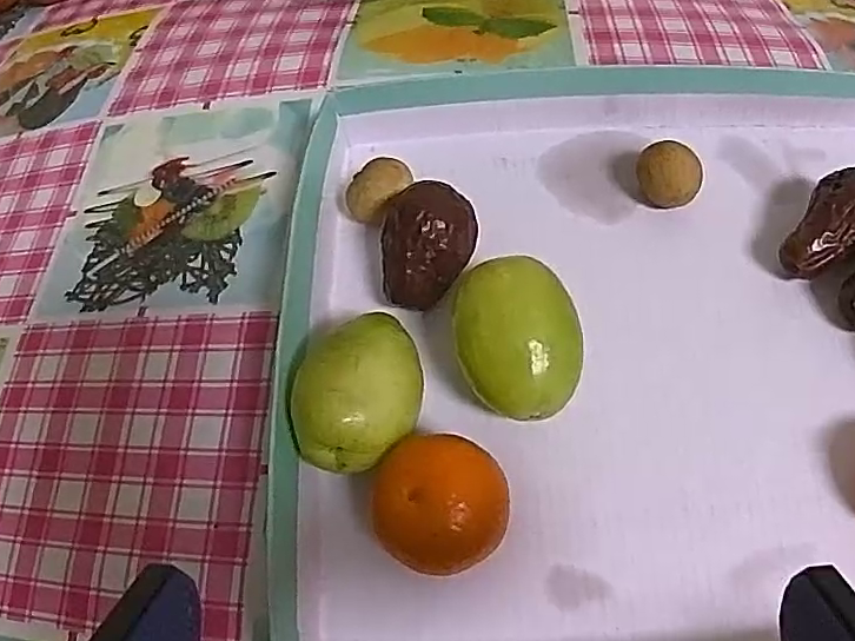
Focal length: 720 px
From the image, the width of the orange fruit located at (439, 493) is estimated at 3.8 centimetres.
Of the orange fruit located at (439, 493) and the white tray, the more distant from the viewpoint is the white tray.
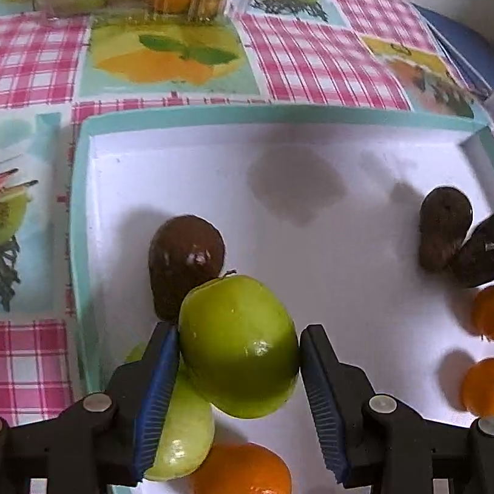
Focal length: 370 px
From the image, the width of the green apple located at (236, 334) is estimated at 3.5 centimetres.
Of the white tray and the dark avocado located at (186, 255), the more distant from the viewpoint is the white tray.
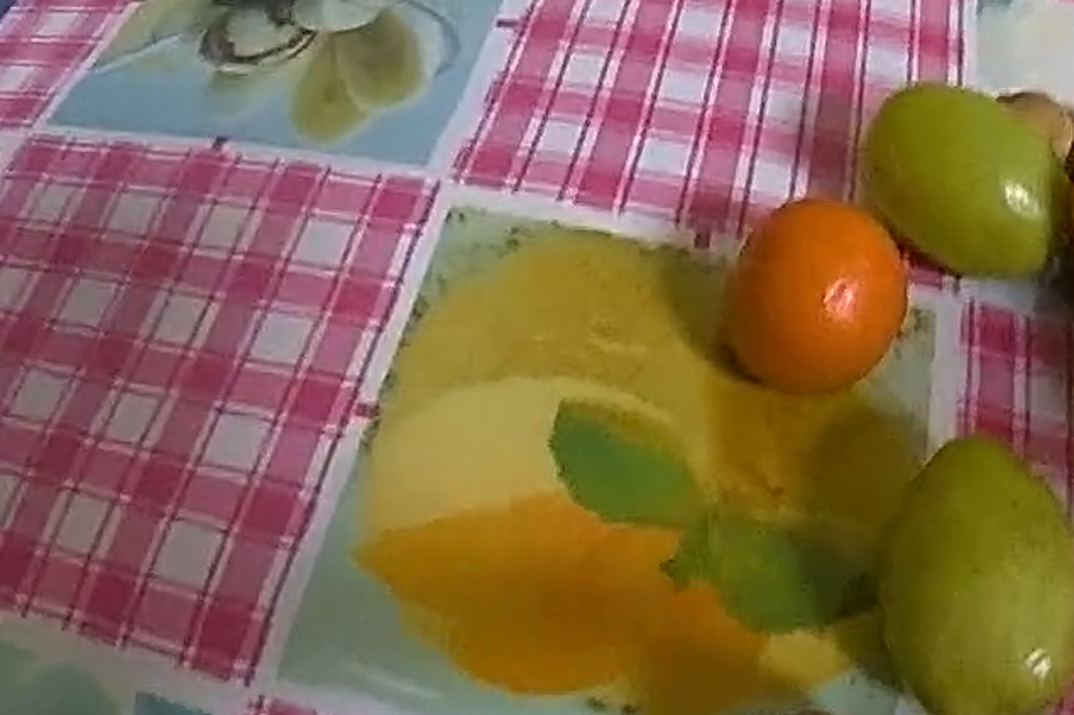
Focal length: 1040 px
From the image, the width of the orange located at (816, 289) is estimated at 3.4 centimetres.
Of the green fruit located at (985, 595) and the orange located at (816, 289), the more distant from the viewpoint is the orange.
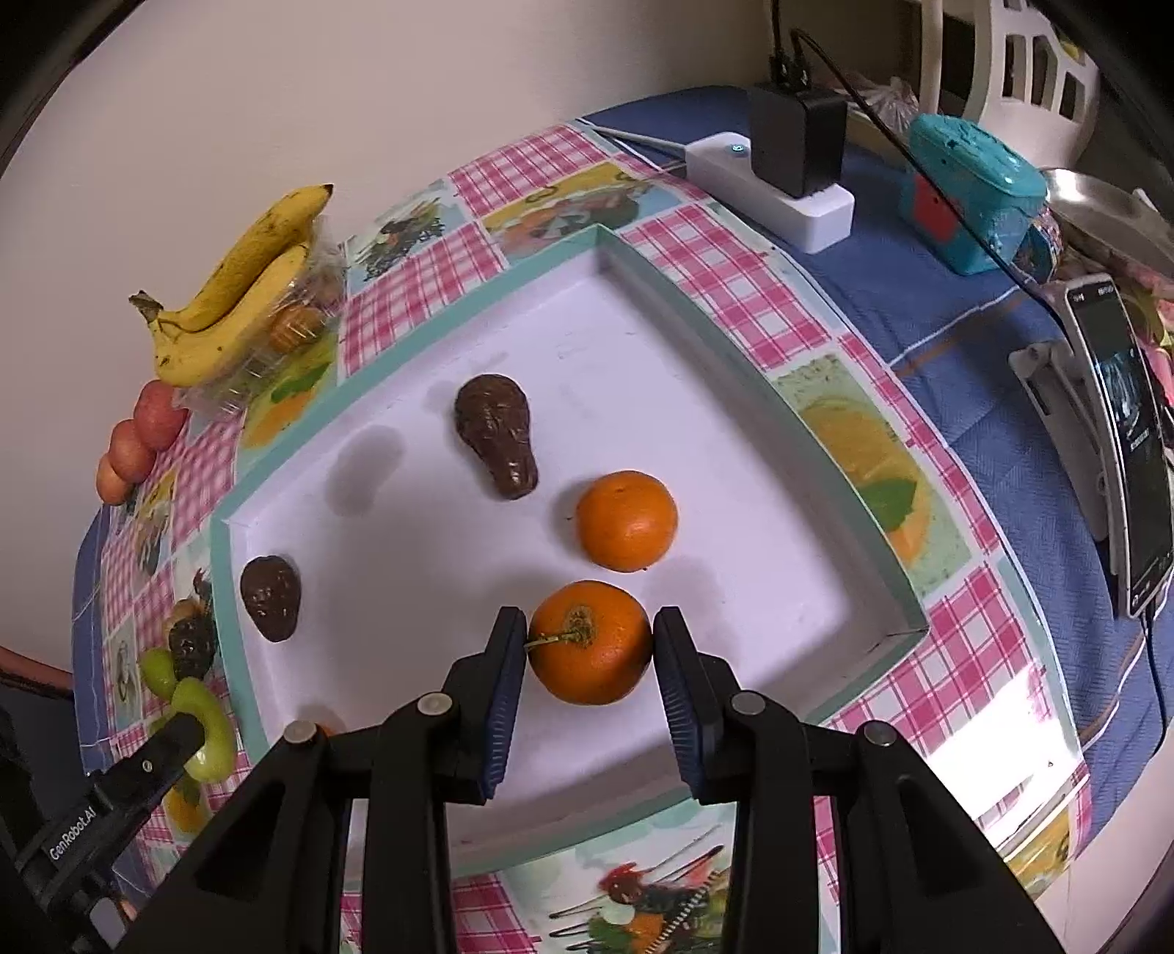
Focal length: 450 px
From the image, the width of the small orange located at (625, 514) is estimated at 3.5 centimetres.
Of the white tray and the small orange located at (625, 514), the more distant from the viewpoint is the white tray.
